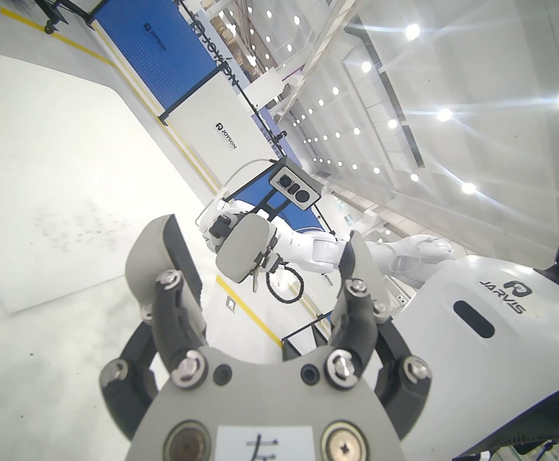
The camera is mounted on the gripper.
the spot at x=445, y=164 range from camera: 4.09 metres.
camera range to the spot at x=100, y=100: 0.49 metres.
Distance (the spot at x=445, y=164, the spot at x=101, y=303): 5.56 metres.
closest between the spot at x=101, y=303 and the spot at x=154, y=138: The spot at x=101, y=303.
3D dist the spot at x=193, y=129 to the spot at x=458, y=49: 4.06 metres.
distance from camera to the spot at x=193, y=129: 2.89 metres.
